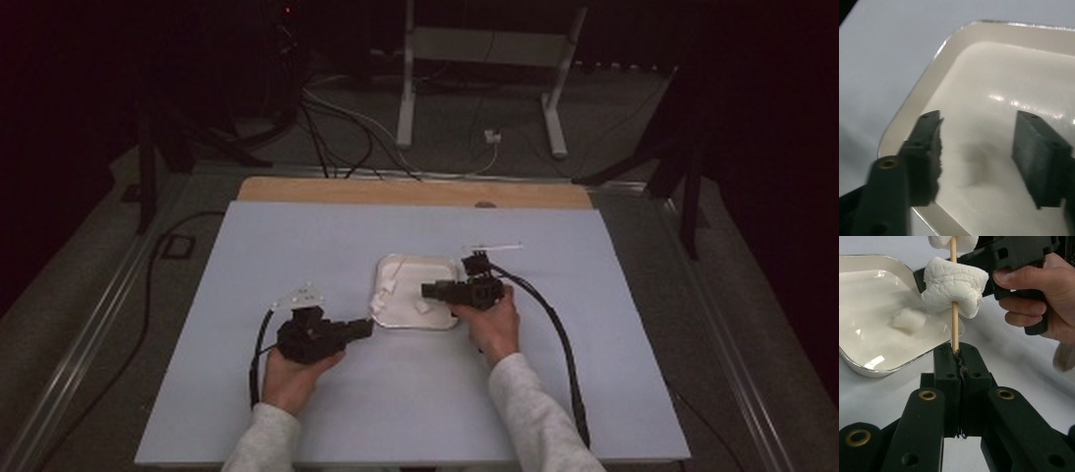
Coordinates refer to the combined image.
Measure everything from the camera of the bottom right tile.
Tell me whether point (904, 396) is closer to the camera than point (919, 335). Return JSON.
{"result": true}

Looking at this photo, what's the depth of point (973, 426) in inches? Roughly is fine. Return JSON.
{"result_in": 3}

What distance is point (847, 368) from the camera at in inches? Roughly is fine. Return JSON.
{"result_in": 6}

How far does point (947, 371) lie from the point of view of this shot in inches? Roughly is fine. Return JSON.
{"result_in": 3}

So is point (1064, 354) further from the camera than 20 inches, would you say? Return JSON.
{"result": false}

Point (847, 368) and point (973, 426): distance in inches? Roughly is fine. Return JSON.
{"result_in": 5}

